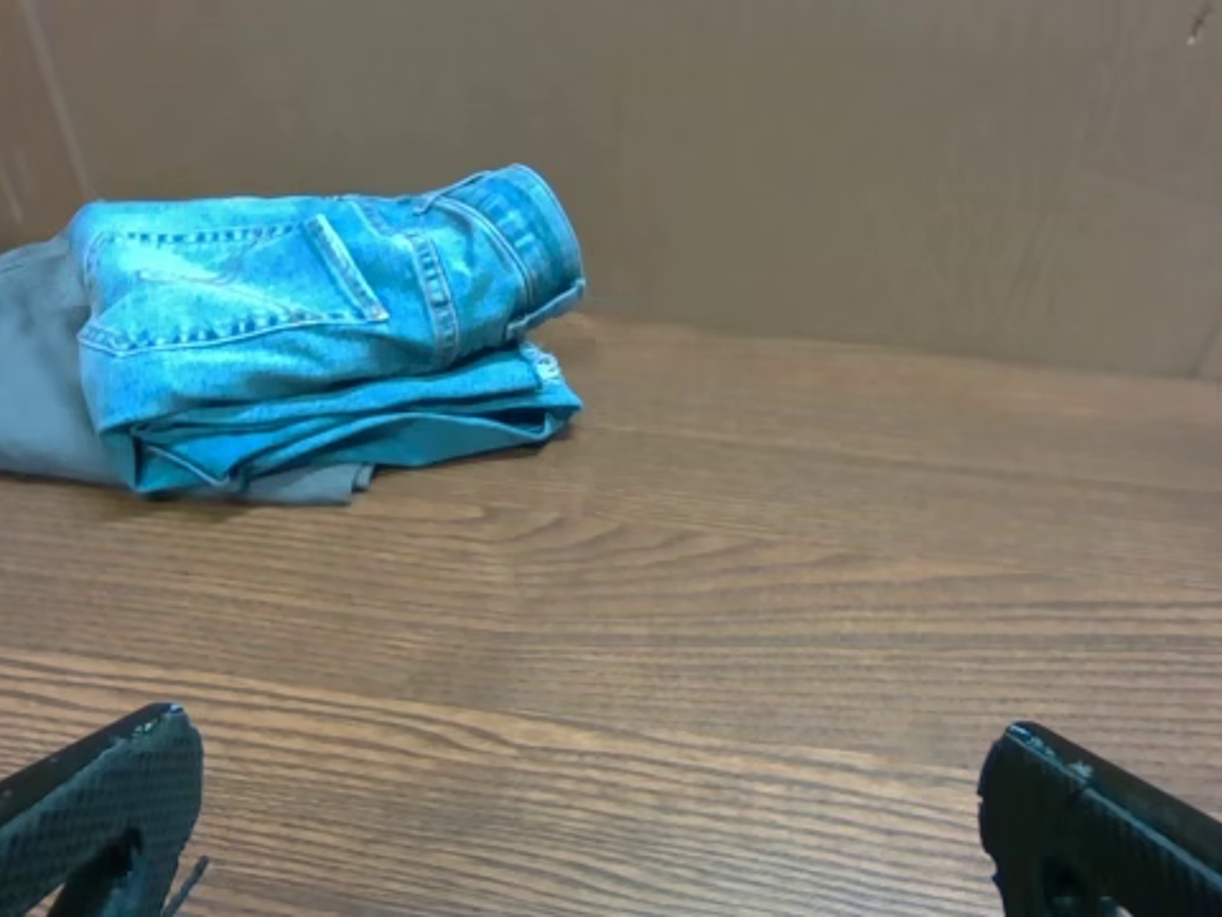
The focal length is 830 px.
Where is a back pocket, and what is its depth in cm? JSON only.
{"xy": [215, 284], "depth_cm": 40.4}
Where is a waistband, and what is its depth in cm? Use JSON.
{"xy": [507, 192], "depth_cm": 42.9}
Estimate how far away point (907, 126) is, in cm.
52.1
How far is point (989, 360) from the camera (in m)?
0.60
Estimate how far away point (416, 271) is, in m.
0.41
